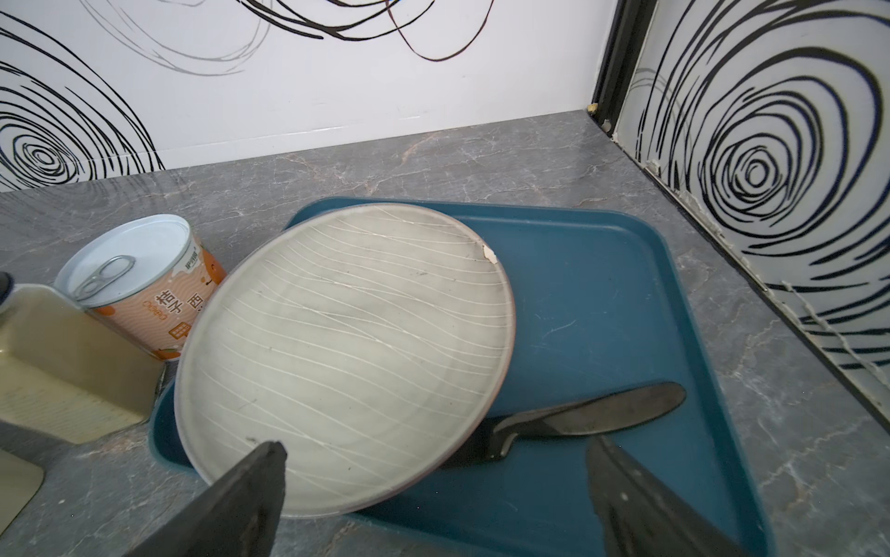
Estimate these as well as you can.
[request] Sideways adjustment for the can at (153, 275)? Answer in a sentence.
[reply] In the left-right direction, the can at (153, 275) is displaced from the claw by 168mm to the left.
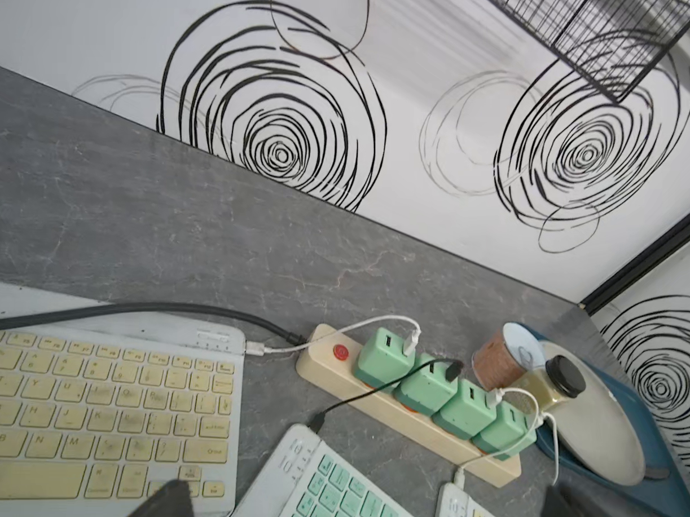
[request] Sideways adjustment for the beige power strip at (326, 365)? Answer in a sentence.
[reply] In the left-right direction, the beige power strip at (326, 365) is displaced from the claw by 39mm to the left.
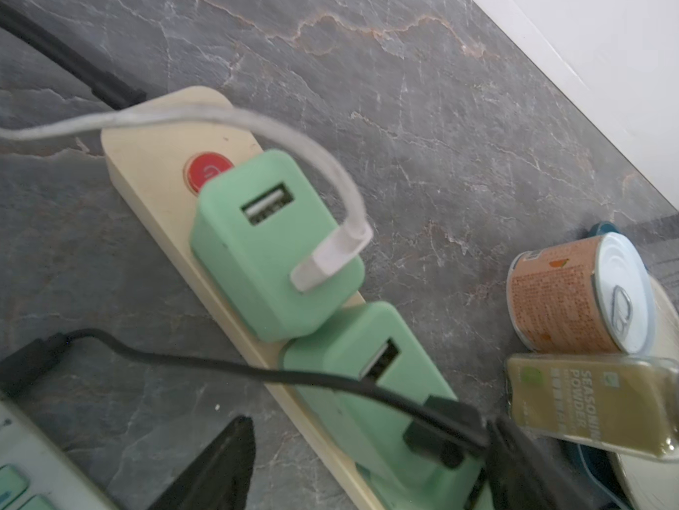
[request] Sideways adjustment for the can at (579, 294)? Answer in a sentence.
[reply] In the left-right direction, the can at (579, 294) is displaced from the claw by 126mm to the right.
